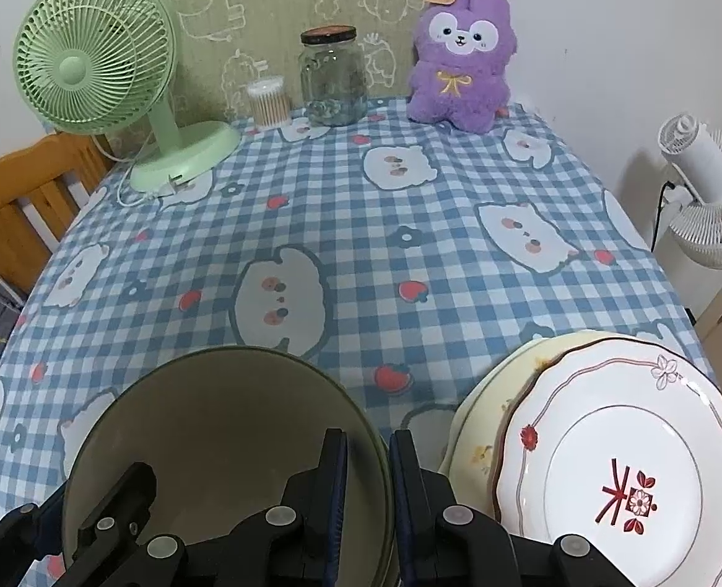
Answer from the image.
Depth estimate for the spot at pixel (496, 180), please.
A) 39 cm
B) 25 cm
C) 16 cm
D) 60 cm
A
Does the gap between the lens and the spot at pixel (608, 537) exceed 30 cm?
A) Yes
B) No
B
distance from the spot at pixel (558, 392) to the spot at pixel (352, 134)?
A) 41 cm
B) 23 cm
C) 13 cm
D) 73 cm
A
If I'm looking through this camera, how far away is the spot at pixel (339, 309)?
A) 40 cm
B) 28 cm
B
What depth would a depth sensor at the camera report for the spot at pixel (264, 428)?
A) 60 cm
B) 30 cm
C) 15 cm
C
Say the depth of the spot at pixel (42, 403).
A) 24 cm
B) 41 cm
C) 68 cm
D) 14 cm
A
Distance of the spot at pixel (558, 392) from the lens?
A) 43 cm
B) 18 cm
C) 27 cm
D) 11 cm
B
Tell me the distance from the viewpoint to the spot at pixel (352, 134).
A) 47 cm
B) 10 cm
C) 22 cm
A
